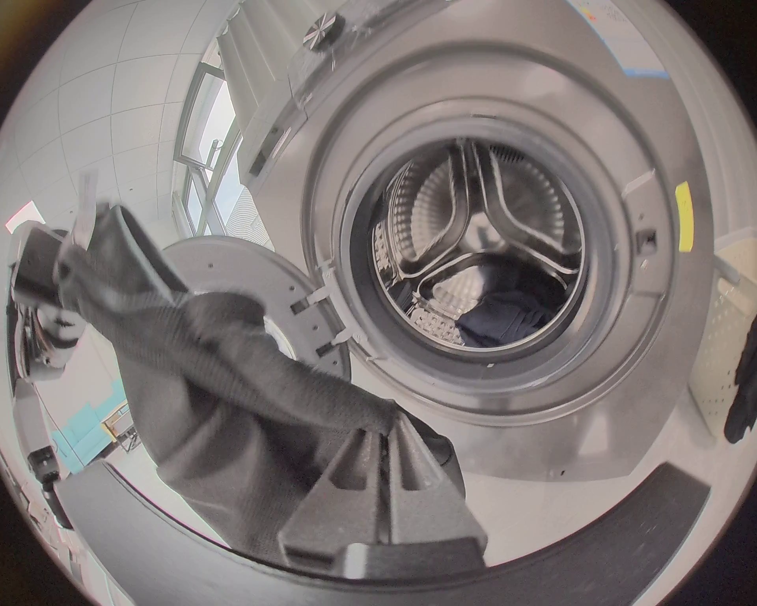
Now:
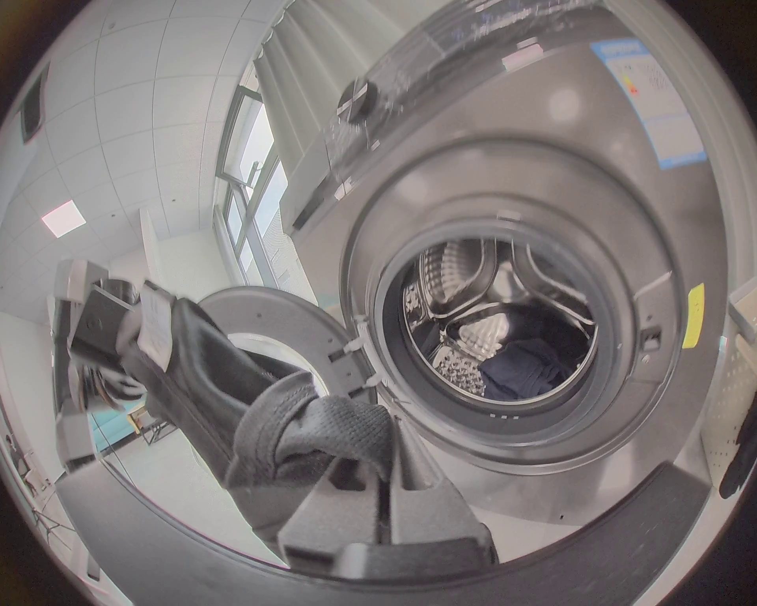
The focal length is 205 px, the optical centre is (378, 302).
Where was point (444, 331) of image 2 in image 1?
[416, 292]
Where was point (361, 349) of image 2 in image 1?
[327, 300]
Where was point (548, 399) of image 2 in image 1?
[538, 338]
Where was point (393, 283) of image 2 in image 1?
[360, 212]
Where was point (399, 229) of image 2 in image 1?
[365, 147]
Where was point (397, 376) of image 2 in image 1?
[370, 327]
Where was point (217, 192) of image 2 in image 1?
[176, 177]
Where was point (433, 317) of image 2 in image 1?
[405, 277]
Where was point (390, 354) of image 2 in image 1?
[361, 300]
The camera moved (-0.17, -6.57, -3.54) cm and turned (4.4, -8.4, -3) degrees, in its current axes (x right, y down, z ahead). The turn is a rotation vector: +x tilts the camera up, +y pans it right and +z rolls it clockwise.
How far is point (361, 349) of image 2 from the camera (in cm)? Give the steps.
In image 1: (327, 300)
Lens distortion: small
Corrected for the turn = (327, 300) rotated by (-4.4, 8.4, 3) degrees = (358, 314)
Disparity in y = 314 - 349 = -35 px
Pixels from centre = 314 - 302 = 12 px
Depth = (focal length · move down - pixels from centre · move ahead) / disparity = (205 · (-6.57) - 12 · (-3.54)) / (-35) = (-1346.85 - (-42.48)) / (-35) = -1304.37 / (-35) = 37.3 cm
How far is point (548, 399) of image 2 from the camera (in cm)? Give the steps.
In image 1: (538, 338)
Lens distortion: too large to triangulate
Depth by eye ≈ 23.2 cm
